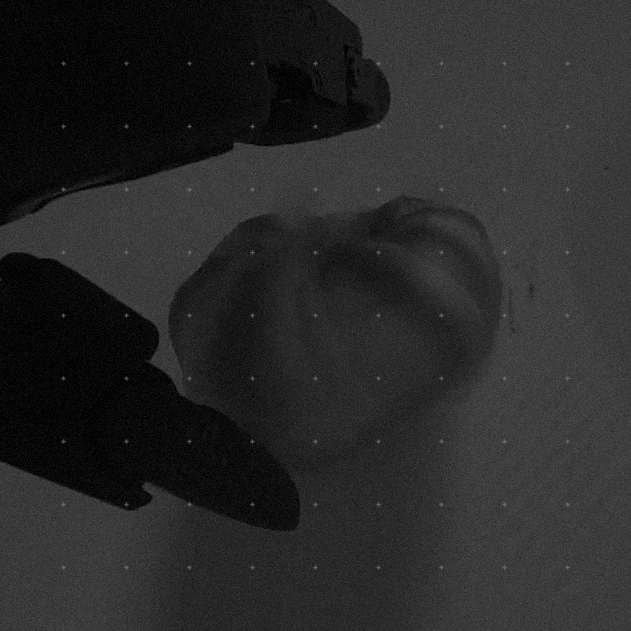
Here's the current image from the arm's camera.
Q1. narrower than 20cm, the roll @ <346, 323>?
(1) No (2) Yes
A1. 2

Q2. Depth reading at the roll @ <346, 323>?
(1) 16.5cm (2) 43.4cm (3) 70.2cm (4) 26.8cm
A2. 1

